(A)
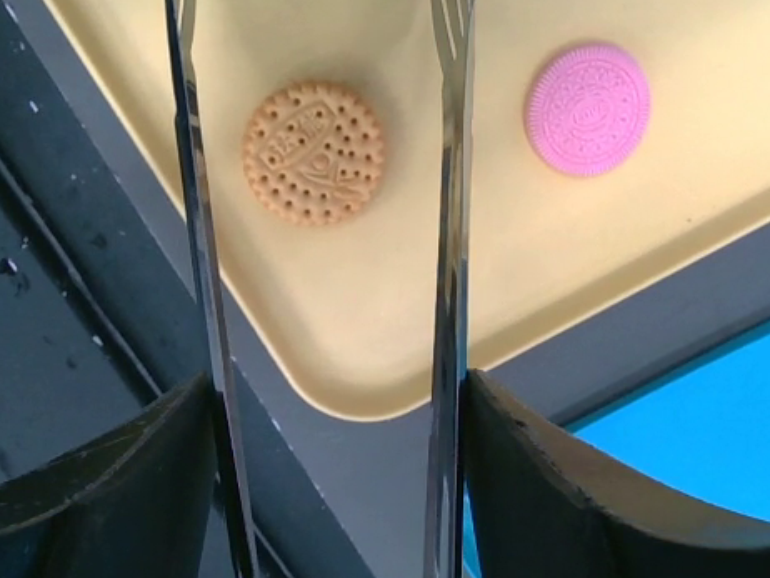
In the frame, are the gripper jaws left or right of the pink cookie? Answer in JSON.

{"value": "left"}

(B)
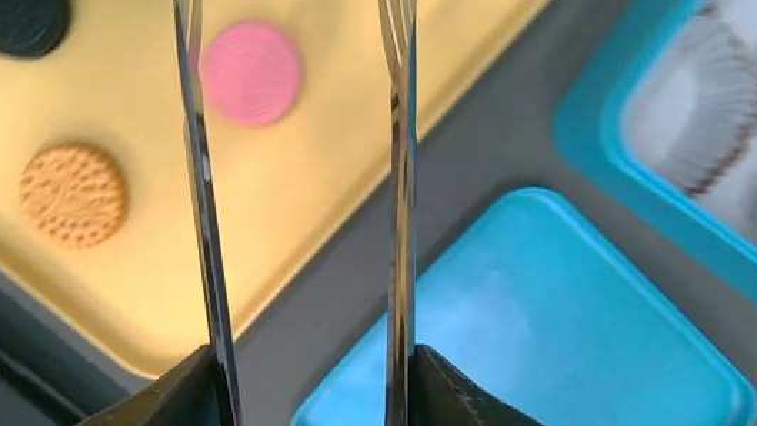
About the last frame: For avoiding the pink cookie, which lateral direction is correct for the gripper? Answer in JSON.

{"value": "right"}

